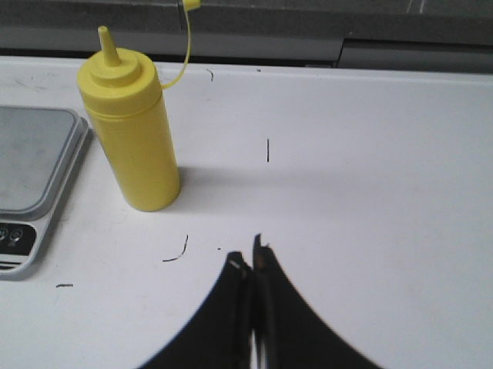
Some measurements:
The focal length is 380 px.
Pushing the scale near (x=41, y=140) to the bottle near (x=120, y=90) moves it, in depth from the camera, closer
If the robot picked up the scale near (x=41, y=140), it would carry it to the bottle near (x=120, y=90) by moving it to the right in the frame.
